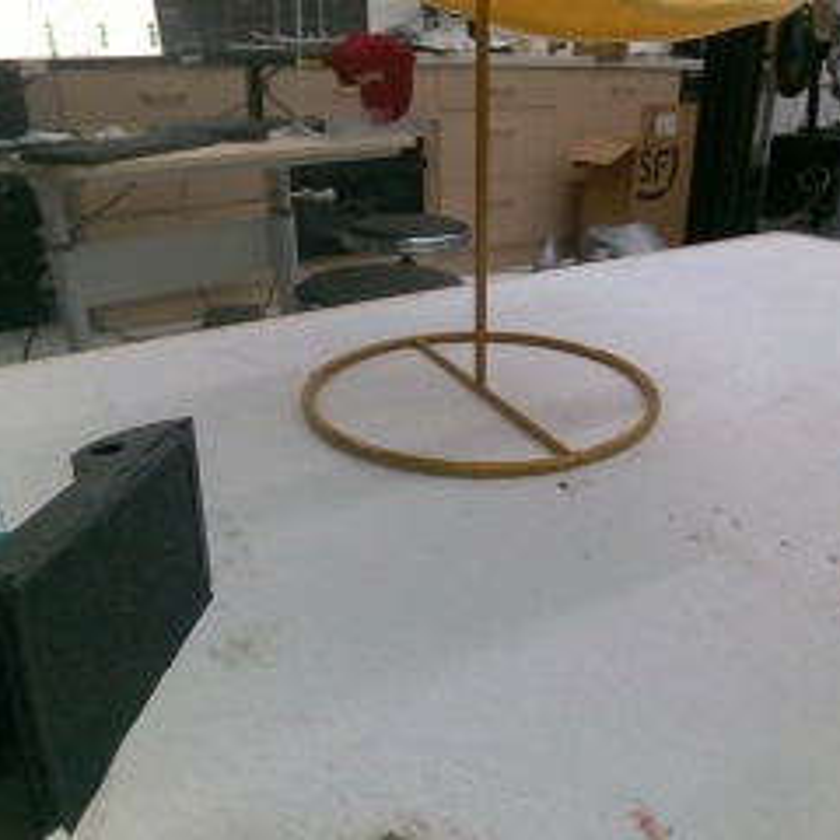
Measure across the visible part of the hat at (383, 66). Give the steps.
Actual size ≈ 12.7 cm
Edges: (362, 88), (404, 46)
Size in pixels = √((404 − 362)² + (88 − 46)²) = 59 px
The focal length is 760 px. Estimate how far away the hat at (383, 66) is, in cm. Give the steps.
Distance from the camera = focal length × actual size / size in pixels = 760 × 12.7 / 59 = 163.6 cm
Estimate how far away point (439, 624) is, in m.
0.20
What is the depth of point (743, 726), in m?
0.17
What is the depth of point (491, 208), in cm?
295.9
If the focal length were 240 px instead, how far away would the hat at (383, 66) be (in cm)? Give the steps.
Distance from the camera = focal length × actual size / size in pixels = 240 × 12.7 / 59 = 51.7 cm
